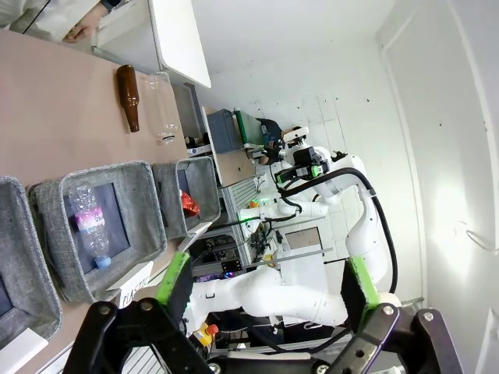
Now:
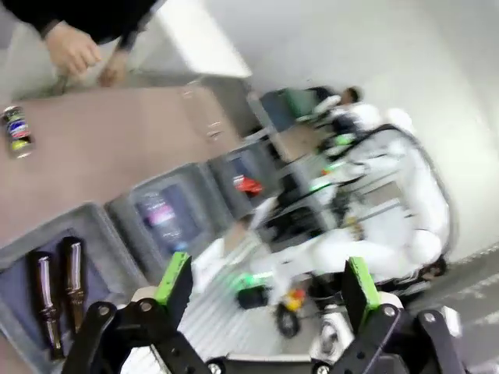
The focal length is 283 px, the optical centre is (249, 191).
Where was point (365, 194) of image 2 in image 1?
[285, 234]
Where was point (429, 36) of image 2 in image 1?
[388, 99]
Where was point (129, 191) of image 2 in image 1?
[62, 178]
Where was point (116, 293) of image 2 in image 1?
[21, 309]
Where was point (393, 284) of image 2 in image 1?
[301, 329]
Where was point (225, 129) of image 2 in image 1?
[178, 135]
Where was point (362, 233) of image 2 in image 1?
[280, 273]
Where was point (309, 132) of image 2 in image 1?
[246, 161]
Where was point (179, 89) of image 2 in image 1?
[143, 76]
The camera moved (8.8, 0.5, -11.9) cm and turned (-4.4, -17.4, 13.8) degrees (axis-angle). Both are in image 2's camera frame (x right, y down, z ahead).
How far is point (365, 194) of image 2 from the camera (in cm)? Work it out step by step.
Same point in image 1: (285, 234)
Lens distortion: too large to triangulate
Estimated depth ≈ 278.0 cm
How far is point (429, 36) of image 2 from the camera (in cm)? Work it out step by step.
Same point in image 1: (388, 99)
Lens distortion: too large to triangulate
Estimated depth ≈ 267.6 cm
